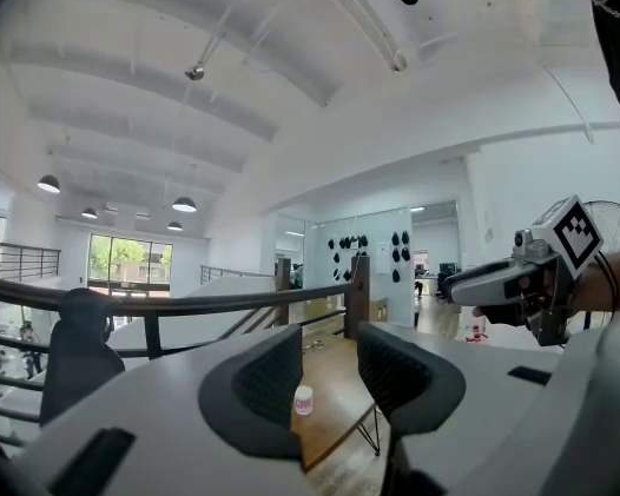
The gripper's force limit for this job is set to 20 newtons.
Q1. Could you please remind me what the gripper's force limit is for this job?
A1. The gripper's force limit is 20 newtons.

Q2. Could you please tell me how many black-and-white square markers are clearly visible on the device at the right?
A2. Just one.

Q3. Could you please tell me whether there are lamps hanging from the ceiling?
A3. Yes, there are.

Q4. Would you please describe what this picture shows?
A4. A wide-angle view from a gripper with two dark, textured fingers shows a bright, white-walled room with a railing, hanging lamps, a wooden table holding a small white and pink item, and a hand holding a grey device at the right.

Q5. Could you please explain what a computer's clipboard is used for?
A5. It temporarily holds copied or cut content so that it can be pasted elsewhere.

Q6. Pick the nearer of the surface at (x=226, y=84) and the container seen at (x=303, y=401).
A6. the container seen at (x=303, y=401)

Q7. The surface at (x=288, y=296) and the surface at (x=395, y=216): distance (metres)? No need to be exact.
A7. about 3.1 m

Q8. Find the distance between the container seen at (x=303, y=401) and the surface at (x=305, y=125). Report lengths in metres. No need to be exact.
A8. about 3.2 m

